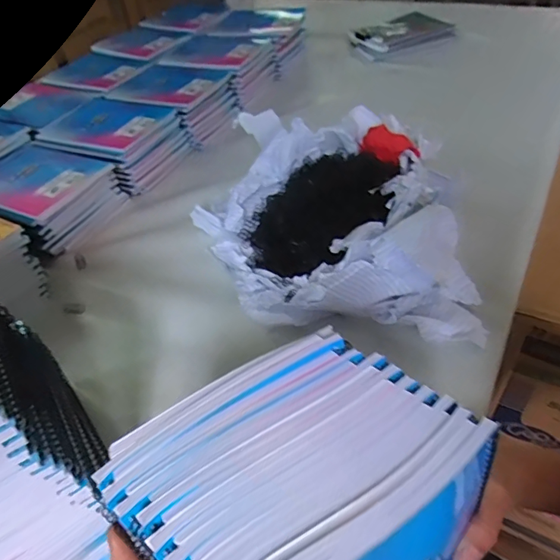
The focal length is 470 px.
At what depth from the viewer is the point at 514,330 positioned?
1.947 ft

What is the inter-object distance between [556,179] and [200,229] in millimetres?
591

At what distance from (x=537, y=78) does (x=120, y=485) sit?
104.5cm

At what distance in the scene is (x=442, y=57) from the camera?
1053 millimetres

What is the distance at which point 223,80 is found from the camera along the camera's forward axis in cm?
91.5

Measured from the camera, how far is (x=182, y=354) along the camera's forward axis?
53.9cm

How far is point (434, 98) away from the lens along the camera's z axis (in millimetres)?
1072

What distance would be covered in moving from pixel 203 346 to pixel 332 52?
2.963 feet

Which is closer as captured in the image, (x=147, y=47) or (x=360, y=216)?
(x=360, y=216)

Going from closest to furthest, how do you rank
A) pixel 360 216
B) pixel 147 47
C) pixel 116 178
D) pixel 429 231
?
pixel 429 231
pixel 360 216
pixel 116 178
pixel 147 47

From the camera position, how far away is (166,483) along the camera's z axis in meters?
0.237

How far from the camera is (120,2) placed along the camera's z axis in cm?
141.8

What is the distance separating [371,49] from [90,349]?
37.61 inches

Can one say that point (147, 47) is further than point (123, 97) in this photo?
Yes

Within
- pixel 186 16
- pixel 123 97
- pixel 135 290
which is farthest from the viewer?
pixel 186 16

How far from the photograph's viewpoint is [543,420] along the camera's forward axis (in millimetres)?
683

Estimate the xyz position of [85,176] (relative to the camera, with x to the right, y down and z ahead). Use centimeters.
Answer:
(-29.5, -15.6, 70.7)

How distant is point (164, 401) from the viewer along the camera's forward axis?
1.633ft

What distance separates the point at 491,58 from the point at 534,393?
0.770m

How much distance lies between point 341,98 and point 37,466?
1.014 m

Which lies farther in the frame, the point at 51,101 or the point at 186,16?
the point at 186,16

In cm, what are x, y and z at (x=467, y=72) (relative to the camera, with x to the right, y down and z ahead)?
(42.1, -46.7, 104.9)

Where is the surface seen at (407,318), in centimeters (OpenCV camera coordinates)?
(13.0, 3.9, 47.7)
